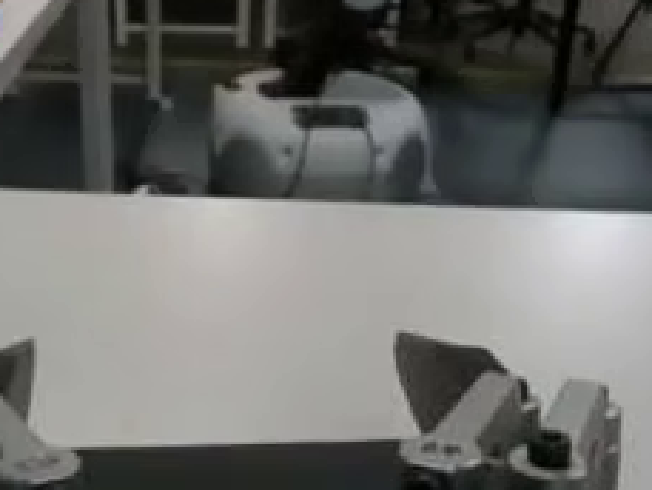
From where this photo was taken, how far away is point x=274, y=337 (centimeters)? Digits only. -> 49.6
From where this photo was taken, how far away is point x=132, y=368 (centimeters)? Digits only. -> 46.0
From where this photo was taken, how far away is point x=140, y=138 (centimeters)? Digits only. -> 289.1
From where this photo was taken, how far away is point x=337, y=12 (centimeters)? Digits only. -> 240.4
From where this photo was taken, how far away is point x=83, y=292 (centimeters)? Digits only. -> 51.9
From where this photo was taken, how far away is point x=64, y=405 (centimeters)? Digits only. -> 43.2
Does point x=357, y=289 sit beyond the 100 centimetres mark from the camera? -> No
